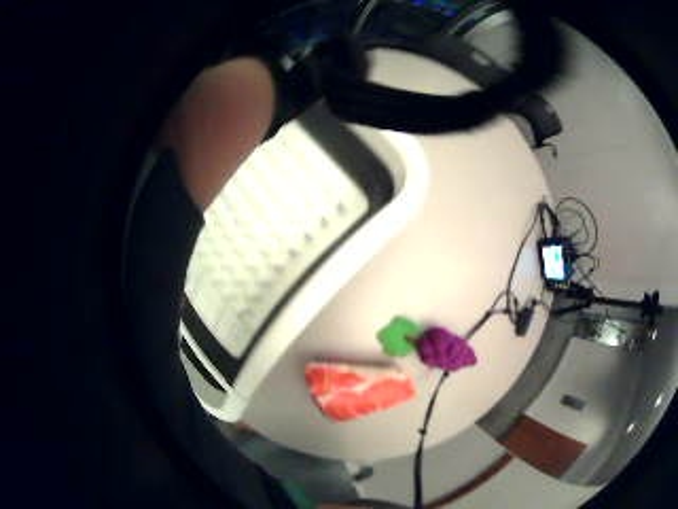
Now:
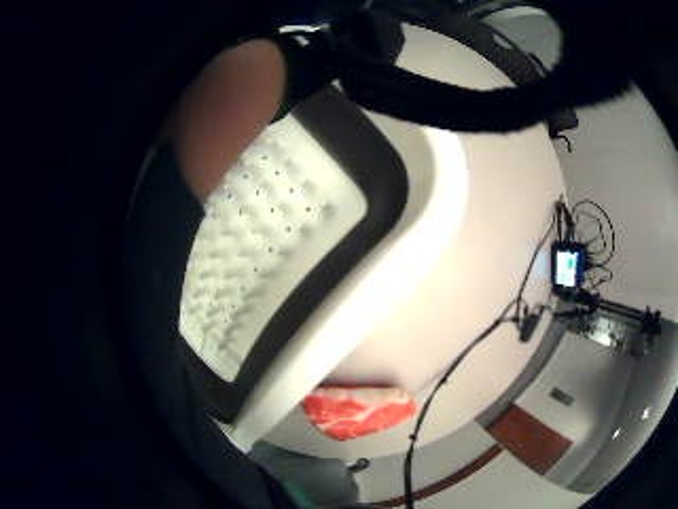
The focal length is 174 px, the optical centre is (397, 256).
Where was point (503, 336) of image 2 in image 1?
[497, 329]
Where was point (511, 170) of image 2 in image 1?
[490, 176]
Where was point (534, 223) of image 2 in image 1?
[518, 222]
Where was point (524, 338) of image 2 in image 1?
[520, 332]
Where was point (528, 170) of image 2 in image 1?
[507, 176]
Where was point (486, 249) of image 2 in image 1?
[469, 243]
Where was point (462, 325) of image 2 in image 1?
[453, 313]
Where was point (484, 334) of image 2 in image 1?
[476, 325]
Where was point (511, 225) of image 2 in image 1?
[493, 224]
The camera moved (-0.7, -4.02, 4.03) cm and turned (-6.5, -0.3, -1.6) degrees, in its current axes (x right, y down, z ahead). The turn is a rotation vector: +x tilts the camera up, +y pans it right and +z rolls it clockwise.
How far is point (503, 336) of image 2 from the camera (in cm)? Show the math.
Same point in image 1: (497, 329)
Lens distortion: too large to triangulate
Estimated depth ≈ 31.4 cm
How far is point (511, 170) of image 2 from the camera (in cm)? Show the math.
Same point in image 1: (490, 176)
Lens distortion: too large to triangulate
Estimated depth ≈ 25.6 cm
